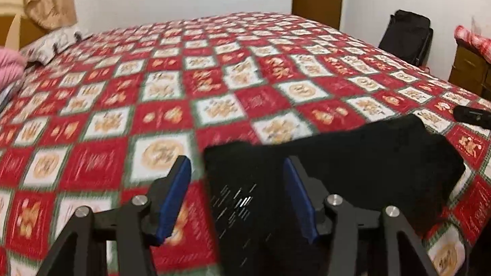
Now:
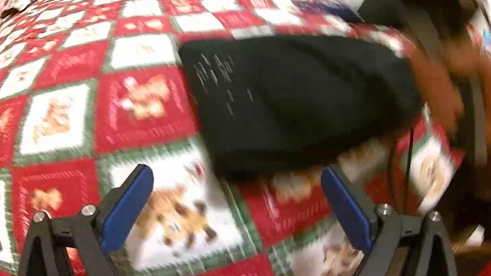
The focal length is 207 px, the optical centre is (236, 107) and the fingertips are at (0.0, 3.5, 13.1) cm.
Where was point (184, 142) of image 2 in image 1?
[201, 271]
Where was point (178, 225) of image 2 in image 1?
out of view
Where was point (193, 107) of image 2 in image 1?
[211, 235]
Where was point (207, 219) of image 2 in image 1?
out of view
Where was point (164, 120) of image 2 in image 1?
[183, 248]
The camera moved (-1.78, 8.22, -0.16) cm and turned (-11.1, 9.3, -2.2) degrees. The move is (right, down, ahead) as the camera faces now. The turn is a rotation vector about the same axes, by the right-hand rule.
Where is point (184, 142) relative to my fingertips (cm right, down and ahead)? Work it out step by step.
Same point in image 1: (201, 271)
Lens distortion: too large to triangulate
Estimated depth ≈ 15.0 cm
Right of the camera ≈ -3.9 cm
Down from the camera ≈ 2.7 cm
Offset = (right, down, depth) − fingertips = (-3.9, 2.7, 15.0) − (0.0, 3.5, 13.1) = (-3.9, -0.8, 1.9) cm
Between the fingers? no
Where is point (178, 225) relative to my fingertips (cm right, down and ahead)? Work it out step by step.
Same point in image 1: out of view, so can't triangulate
Estimated depth ≈ 11.2 cm
Right of the camera ≈ -3.6 cm
Down from the camera ≈ 7.5 cm
Offset = (right, down, depth) − fingertips = (-3.6, 7.5, 11.2) − (0.0, 3.5, 13.1) = (-3.6, 4.0, -1.9) cm
Between the fingers? no
